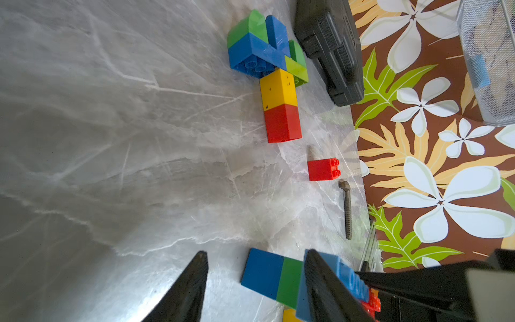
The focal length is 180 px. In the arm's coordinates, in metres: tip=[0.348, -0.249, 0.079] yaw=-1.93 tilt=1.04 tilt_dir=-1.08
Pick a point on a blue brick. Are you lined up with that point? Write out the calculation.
Blue brick: at (263, 269)
Going straight down, the gripper lands at: (190, 244)
Offset right in the picture ≈ 0.062 m
Offset up in the picture ≈ -0.026 m
Picture right, in the arm's axes = (cos(yaw), sin(yaw)) = (cos(-1.93), sin(-1.93)) = (-0.352, -0.936)
Picture up, in the arm's axes = (-sin(yaw), cos(yaw)) = (0.936, -0.352)
Move = offset right × picture right + offset up × picture up = 0.062 × (-0.352, -0.936) + (-0.026) × (0.936, -0.352) = (-0.046, -0.049) m
Target = tip + move = (0.348, -0.249) + (-0.046, -0.049) = (0.302, -0.298) m
Distance to move = √((-0.046)² + (-0.049)²) = 0.067 m
Lined up (within 0.02 m)? 0.067 ≥ 0.02, so no
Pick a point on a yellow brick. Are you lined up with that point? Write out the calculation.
Yellow brick: at (278, 83)
Going straight down, the gripper lands at: (190, 244)
Offset right in the picture ≈ 0.078 m
Offset up in the picture ≈ 0.156 m
Picture right, in the arm's axes = (cos(yaw), sin(yaw)) = (cos(-1.93), sin(-1.93)) = (-0.352, -0.936)
Picture up, in the arm's axes = (-sin(yaw), cos(yaw)) = (0.936, -0.352)
Move = offset right × picture right + offset up × picture up = 0.078 × (-0.352, -0.936) + 0.156 × (0.936, -0.352) = (0.119, -0.128) m
Target = tip + move = (0.348, -0.249) + (0.119, -0.128) = (0.467, -0.377) m
Distance to move = √(0.119² + (-0.128)²) = 0.175 m
Lined up (within 0.02 m)? 0.175 ≥ 0.02, so no
